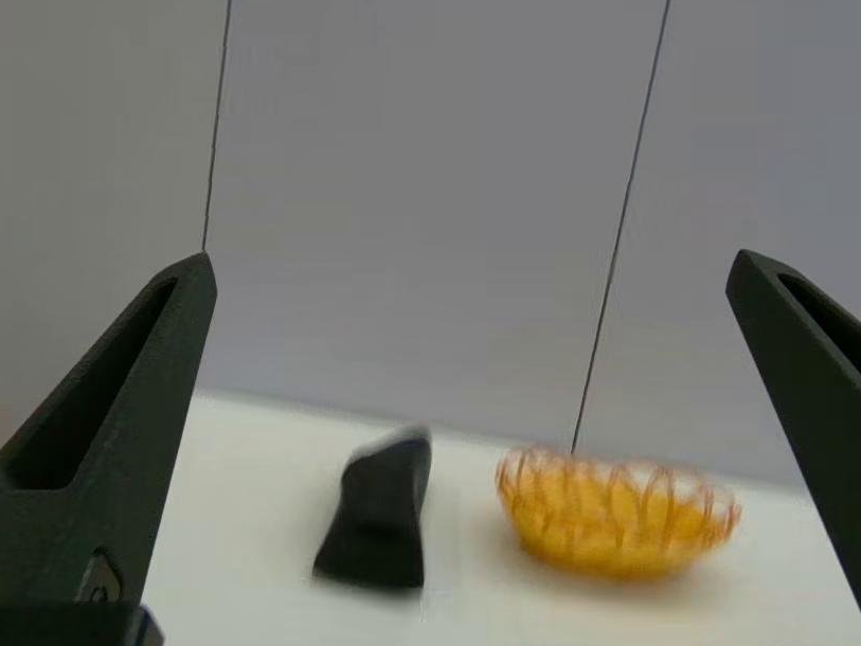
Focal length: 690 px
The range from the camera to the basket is 54 cm.
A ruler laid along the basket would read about 17 cm.
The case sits 44 cm from the camera.
